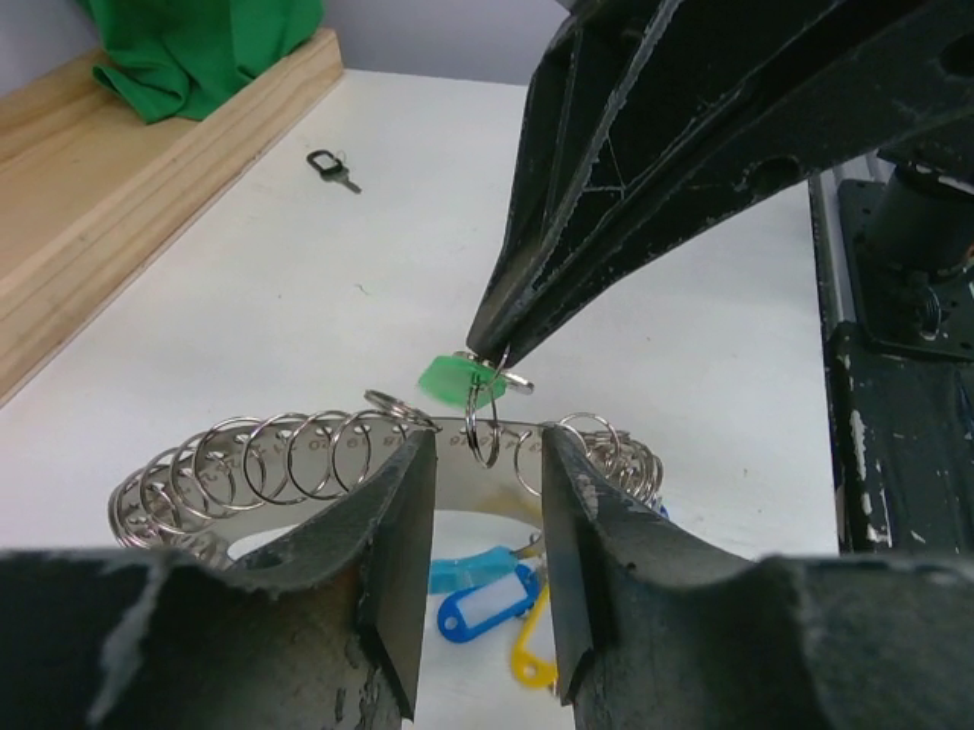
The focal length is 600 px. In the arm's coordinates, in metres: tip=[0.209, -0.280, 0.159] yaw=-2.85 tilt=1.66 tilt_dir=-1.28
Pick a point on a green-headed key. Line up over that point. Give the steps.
Green-headed key: pixel (449, 376)
Where the gripper would land: (512, 646)
Error right in the image ≈ -0.010 m
Error up in the image ≈ 0.016 m
Image right, in the arm's axes = (cos(yaw), sin(yaw)) = (cos(-2.85), sin(-2.85)) = (-0.958, -0.287)
Image up, in the arm's axes = (-sin(yaw), cos(yaw)) = (0.287, -0.958)
Move = error right × image right + error up × image up = -0.010 × (-0.958, -0.287) + 0.016 × (0.287, -0.958) = (0.014, -0.012) m
Goal = tip + move = (0.209, -0.280) + (0.014, -0.012) = (0.223, -0.292) m
Distance to move = √(0.014² + (-0.012)²) = 0.018 m
Lined up before the move (within 0.02 m)? 0.018 < 0.02, so yes
